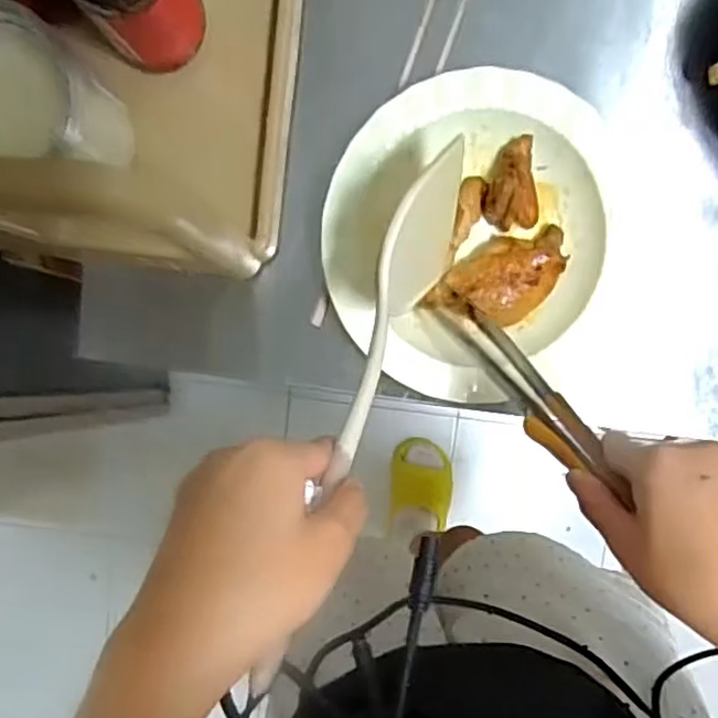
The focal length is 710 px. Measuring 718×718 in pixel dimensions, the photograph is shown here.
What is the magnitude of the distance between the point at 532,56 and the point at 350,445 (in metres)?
0.323

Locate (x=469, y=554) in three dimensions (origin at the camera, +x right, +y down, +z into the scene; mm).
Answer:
(111, 199, 680)

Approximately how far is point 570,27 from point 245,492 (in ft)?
1.323

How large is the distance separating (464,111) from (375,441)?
0.885 metres

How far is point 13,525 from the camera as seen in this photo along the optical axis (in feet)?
4.241

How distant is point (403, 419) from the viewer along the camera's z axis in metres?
1.301

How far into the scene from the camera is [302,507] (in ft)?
0.851

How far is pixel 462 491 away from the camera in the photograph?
4.160ft

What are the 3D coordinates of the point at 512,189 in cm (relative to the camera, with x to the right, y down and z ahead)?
(9.8, -10.1, 47.5)

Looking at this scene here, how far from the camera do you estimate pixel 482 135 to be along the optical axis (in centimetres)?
49.2

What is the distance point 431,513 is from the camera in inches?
45.73

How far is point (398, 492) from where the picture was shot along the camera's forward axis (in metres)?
1.174

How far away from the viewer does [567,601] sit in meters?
0.517

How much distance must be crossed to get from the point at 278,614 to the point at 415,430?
1068mm

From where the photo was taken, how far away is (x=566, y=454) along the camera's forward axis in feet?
1.210

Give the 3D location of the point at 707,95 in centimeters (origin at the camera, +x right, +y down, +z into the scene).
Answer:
(23.5, -16.9, 51.1)
